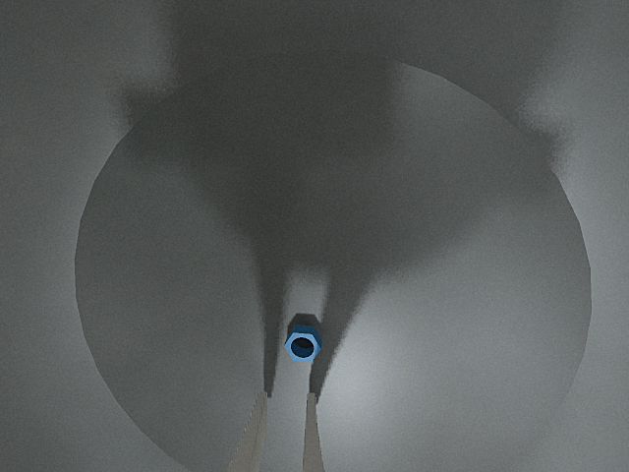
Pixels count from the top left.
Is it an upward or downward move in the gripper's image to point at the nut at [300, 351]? up
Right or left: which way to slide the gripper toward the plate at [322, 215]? right
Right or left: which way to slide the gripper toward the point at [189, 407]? left
